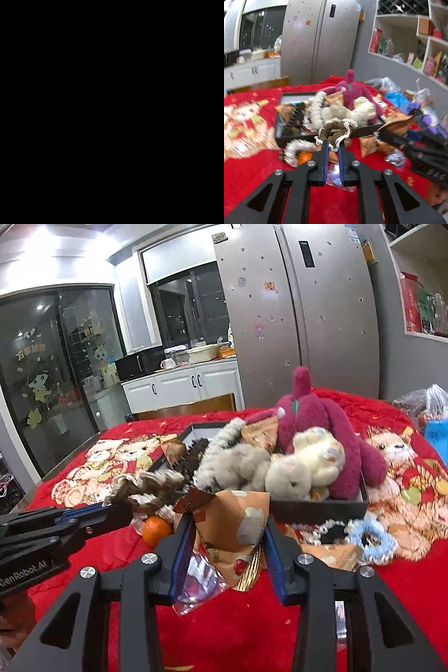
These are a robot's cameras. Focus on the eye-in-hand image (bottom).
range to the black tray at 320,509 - 20.4 cm.
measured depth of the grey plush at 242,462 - 25.6 cm.
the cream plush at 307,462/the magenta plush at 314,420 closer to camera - The cream plush.
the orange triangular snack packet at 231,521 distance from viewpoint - 8.9 cm.
